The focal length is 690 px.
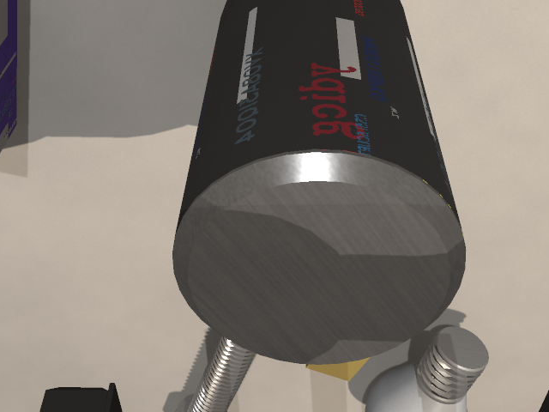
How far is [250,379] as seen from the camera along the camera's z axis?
38.0 cm

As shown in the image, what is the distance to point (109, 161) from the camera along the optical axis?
0.29 metres

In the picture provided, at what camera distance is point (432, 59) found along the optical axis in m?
0.25

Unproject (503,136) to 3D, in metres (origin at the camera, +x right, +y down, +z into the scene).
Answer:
(0.089, -0.027, 0.274)

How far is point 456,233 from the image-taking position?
14.8cm

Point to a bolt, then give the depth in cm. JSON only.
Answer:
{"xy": [220, 378], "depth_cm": 34.2}

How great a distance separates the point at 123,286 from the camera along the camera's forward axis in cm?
33.6

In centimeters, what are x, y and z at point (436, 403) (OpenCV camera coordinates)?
(7.5, 9.1, 32.3)

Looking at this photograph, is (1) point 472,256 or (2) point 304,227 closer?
(2) point 304,227

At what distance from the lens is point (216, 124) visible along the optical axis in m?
0.16

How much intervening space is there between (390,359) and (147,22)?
0.703 feet

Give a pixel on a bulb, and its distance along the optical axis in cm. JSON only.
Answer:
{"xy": [433, 376], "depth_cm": 31.9}

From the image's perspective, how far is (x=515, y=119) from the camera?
26.9 cm

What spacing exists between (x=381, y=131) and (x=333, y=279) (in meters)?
0.03

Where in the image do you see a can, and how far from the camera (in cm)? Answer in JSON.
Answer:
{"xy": [316, 185], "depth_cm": 13.8}

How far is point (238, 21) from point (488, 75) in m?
0.10

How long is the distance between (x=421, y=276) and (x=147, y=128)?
15.6cm

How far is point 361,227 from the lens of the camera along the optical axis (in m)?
0.14
